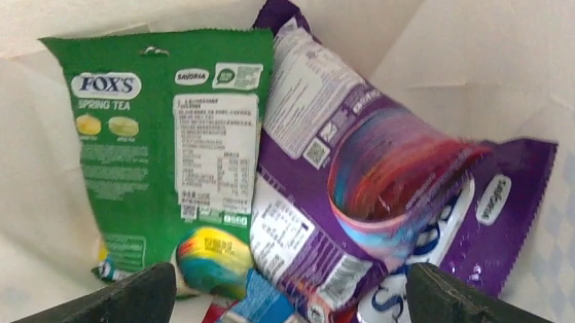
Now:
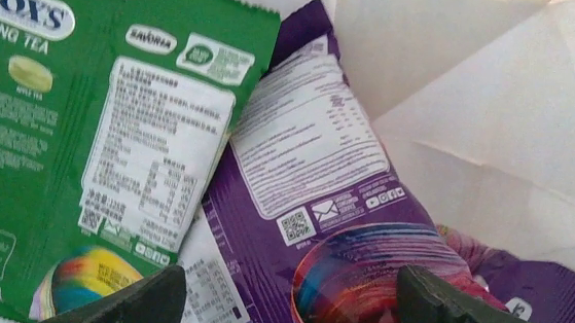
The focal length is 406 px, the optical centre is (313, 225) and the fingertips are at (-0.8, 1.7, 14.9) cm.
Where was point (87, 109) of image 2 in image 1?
[165, 138]
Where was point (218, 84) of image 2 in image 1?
[243, 91]
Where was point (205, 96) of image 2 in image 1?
[237, 102]
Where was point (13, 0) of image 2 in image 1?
[100, 82]
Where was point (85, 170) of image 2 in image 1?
[176, 179]
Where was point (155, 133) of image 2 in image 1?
[213, 138]
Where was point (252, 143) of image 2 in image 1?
[270, 113]
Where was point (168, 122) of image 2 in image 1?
[219, 128]
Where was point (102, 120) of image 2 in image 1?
[176, 142]
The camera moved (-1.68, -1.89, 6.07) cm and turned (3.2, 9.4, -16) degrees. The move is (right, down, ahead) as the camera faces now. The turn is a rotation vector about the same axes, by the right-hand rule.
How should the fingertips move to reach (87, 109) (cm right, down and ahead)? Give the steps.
Match in image 1: (165, 138)
Lens distortion: small
With the camera's turn undone = (165, 138) rotated by (-3.2, -9.4, 16) degrees = (117, 107)
Parallax in x = 117 - 87 = 30 px
Pixels from centre = 117 - 313 = -196 px
Depth = (focal length · move right - pixels from centre · move ahead) / parallax = (406 · (-1.68) - (-196) · 6.07) / 30 = (-682.08 - (-1189.72)) / 30 = 507.64 / 30 = 16.9 cm
Right of the camera = (x - centre x) · depth / focal length = (87 - 313) · 16.9 / 406 = -9.4 cm
Down from the camera = (y - centre y) · depth / focal length = (109 - 225) · 16.9 / 406 = -4.8 cm
From the fingertips = (right, down, depth) - fingertips = (-9.4, -4.8, 16.9) - (-0.8, 1.7, 14.9) = (-8.6, -6.5, 2.0) cm
Between the fingers? no
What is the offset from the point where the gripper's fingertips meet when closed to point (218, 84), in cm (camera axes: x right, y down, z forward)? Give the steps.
Match in image 1: (243, 91)
Lens distortion: small
With the camera's turn undone = (243, 91) rotated by (-3.2, -9.4, 16) degrees = (213, 88)
Parallax in x = 213 - 218 = -5 px, too small to triangulate
Depth ≈ 15.8 cm
Right of the camera = (x - centre x) · depth / focal length = (218 - 313) · 15.8 / 406 = -3.7 cm
Down from the camera = (y - centre y) · depth / focal length = (84 - 225) · 15.8 / 406 = -5.5 cm
From the fingertips = (right, down, depth) - fingertips = (-3.7, -5.5, 15.8) - (-0.8, 1.7, 14.9) = (-2.9, -7.2, 0.9) cm
Between the fingers? no
